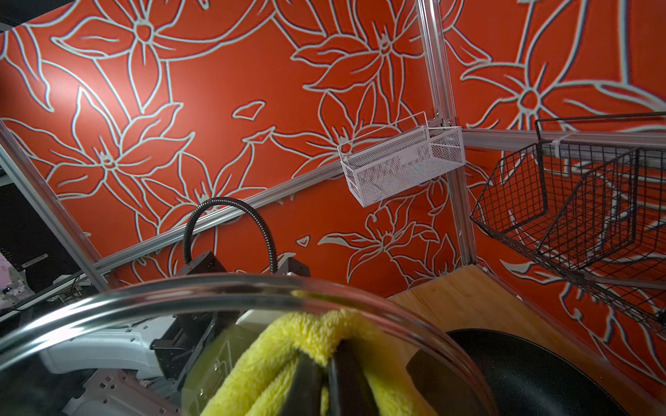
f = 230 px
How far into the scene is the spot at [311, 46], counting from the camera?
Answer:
56.7 cm.
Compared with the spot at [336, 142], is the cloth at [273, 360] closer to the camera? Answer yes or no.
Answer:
Yes.
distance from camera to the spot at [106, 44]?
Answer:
51.4 cm.
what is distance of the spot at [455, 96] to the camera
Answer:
59.9 cm.
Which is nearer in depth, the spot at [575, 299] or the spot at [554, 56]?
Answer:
The spot at [554, 56].
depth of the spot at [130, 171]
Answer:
59.0 cm.
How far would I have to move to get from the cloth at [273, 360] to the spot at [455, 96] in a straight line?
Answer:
69.9 cm.
